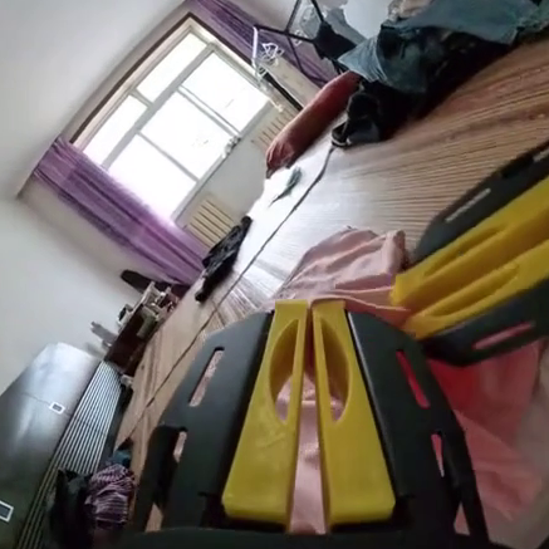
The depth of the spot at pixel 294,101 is 176.3 in.
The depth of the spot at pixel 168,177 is 217.5 in.
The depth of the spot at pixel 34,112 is 153.0 in.
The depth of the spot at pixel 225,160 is 221.3 in.
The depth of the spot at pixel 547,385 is 12.2 in.
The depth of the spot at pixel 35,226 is 182.5 in.
